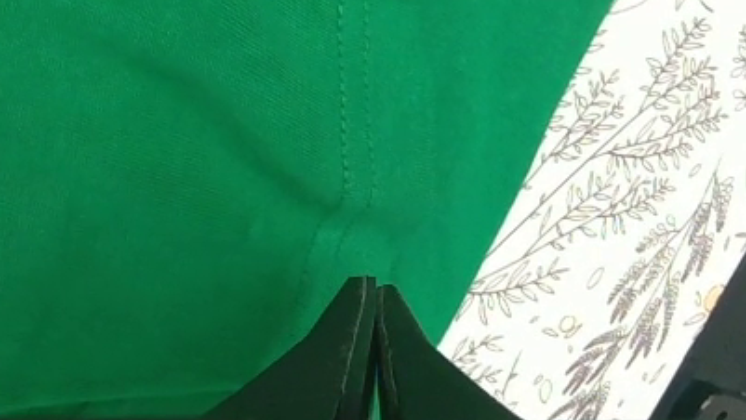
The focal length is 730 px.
Project the fingertip-to-green cloth at (179, 43) vector onto the approach axis: how long is it (centimetres)? Roughly is fine.

3 cm.

Must the jaws be moved left so they line up with the green cloth at (179, 43)? (Y/N)

Y.

